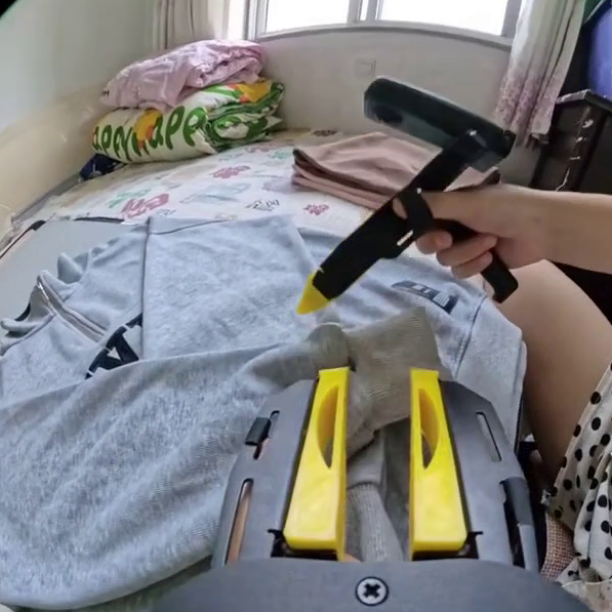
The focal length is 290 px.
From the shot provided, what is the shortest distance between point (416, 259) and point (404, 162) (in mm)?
514

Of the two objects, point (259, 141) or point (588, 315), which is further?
point (259, 141)

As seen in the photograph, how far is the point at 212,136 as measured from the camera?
172.5 centimetres

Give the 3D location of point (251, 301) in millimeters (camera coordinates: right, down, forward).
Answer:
(-94, -9, 504)

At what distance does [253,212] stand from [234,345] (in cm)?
56.9

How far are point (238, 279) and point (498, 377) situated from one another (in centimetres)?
49.4

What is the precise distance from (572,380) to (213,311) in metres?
0.676

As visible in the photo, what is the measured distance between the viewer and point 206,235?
72.5 centimetres

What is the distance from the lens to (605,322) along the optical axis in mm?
375

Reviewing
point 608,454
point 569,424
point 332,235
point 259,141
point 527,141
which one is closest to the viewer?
point 608,454

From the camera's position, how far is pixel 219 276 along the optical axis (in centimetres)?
58.1

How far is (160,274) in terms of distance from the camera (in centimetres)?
61.5

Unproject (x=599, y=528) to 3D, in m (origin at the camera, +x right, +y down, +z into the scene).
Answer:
(0.447, 0.335, 0.192)

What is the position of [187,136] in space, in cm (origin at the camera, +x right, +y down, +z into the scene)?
(-77.7, -105.6, 162.1)

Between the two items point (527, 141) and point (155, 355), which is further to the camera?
point (527, 141)

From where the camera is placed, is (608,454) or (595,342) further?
(595,342)

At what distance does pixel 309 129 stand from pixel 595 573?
273.7 centimetres

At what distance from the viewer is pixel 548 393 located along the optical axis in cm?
40.5

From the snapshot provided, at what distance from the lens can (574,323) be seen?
40.8 centimetres

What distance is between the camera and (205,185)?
1.209 metres

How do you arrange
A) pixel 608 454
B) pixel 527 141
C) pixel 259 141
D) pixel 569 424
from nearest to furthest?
pixel 608 454, pixel 569 424, pixel 527 141, pixel 259 141

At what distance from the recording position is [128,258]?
2.341 ft

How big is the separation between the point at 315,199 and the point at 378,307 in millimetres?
580
